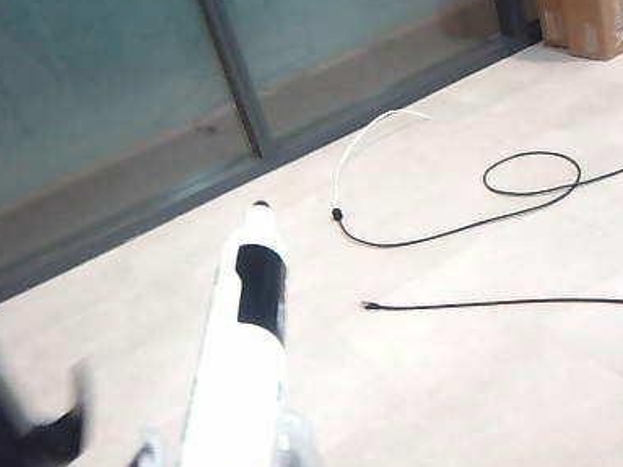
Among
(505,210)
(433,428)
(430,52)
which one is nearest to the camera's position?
(433,428)

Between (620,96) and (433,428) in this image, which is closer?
(433,428)

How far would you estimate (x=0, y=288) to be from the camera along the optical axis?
2155mm

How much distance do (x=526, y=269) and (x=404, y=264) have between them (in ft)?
0.925

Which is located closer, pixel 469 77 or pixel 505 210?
pixel 505 210

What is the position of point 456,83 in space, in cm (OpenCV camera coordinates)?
(53.1, -54.9, 269.6)

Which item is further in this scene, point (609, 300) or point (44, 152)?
point (44, 152)

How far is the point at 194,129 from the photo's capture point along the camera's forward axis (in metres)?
2.311

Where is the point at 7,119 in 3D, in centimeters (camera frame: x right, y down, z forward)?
(-85.6, -32.0, 204.0)

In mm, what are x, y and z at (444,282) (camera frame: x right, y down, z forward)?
(295, 107, 1663)

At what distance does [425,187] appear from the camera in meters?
2.070

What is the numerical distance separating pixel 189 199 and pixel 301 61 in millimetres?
586

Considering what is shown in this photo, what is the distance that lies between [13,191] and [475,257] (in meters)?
1.310

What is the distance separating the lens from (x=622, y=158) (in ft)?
6.299

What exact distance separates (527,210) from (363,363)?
2.025ft

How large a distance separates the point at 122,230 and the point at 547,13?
1.664 meters

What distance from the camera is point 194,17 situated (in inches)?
86.24

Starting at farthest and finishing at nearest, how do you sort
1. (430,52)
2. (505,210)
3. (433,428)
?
1. (430,52)
2. (505,210)
3. (433,428)

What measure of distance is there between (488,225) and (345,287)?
384 mm

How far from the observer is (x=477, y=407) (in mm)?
1322

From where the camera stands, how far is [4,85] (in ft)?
6.582

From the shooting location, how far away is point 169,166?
7.589 ft

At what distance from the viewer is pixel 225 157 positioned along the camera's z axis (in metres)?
2.391
